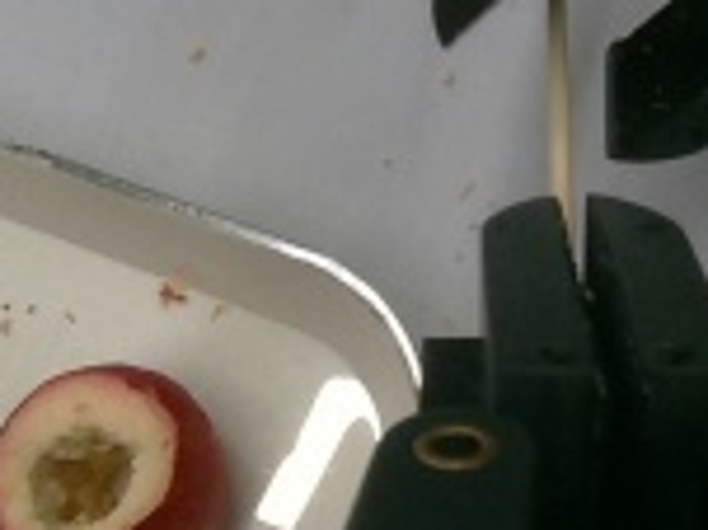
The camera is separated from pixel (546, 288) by 86 millimeters.
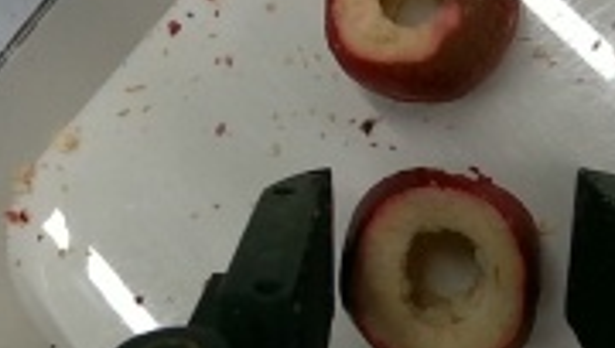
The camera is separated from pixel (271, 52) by 135 millimeters.
